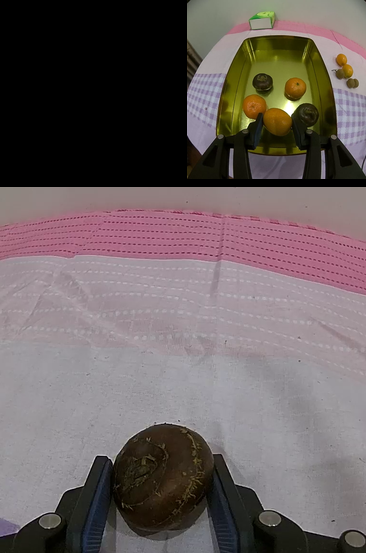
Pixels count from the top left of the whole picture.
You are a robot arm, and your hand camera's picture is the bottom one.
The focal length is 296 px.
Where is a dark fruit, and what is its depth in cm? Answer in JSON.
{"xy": [162, 482], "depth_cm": 9.5}
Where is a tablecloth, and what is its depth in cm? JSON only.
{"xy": [207, 361], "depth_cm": 16.8}
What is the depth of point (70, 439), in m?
0.139
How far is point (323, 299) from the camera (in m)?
0.210
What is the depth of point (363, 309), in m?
0.204
